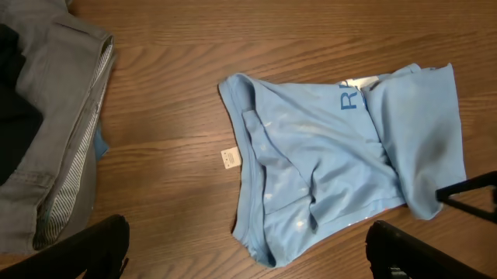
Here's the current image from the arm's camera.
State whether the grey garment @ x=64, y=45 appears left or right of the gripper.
Easy: left.
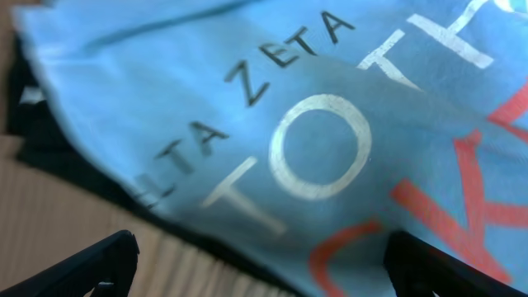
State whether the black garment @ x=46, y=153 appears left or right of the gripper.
Easy: left.
